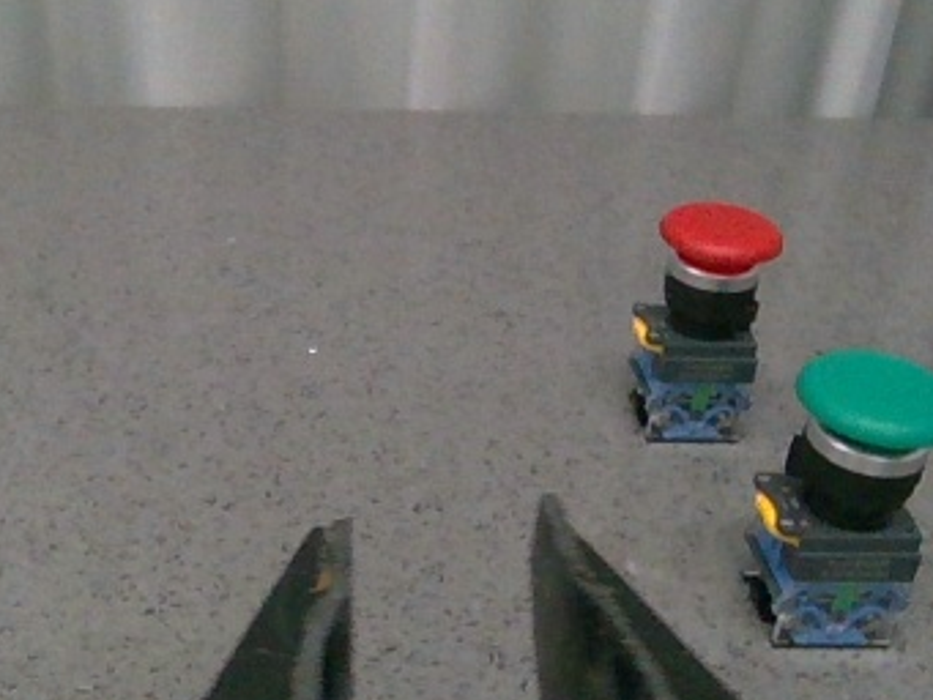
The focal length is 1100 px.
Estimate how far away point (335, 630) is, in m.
0.081
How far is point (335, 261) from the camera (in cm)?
50.0
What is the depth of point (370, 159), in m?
0.613
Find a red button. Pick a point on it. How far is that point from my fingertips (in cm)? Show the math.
Where the fingertips would meet: at (417, 546), depth ≈ 10.2 cm
Red button: at (720, 239), depth ≈ 34.5 cm
Ahead = object depth - fingertip depth = 34.5 - 10.2 = 24.3 cm
Right of the fingertips ≈ 11.8 cm
Down from the fingertips ≈ -4.6 cm
Total distance = sqrt(ahead^2 + right^2 + down^2) = sqrt(24.3^2 + 11.8^2 + (-4.6)^2) = 27.4 cm
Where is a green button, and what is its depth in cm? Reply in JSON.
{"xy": [874, 397], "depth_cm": 27.1}
